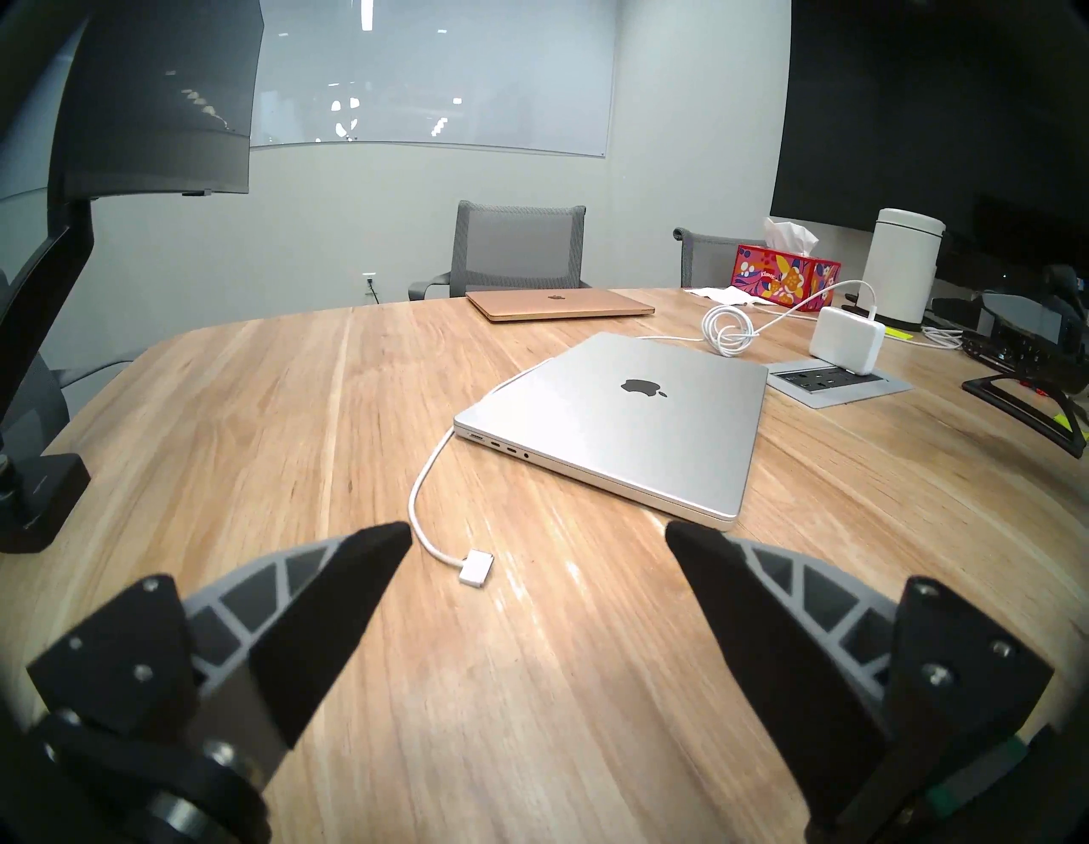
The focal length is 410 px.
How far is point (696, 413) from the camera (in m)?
0.360
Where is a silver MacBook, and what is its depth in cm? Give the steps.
Position in the image: (652, 423)
Endpoints: (513, 382), (752, 450)
Span in the image = √((752 − 513)² + (450 − 382)²) = 248 px
Physical span ≈ 21.7 cm
Depth = focal length × physical span ÷ span in the image = 410 × 21.7 ÷ 248 = 35.9 cm
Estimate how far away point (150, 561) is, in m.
0.200
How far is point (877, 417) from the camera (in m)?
0.412
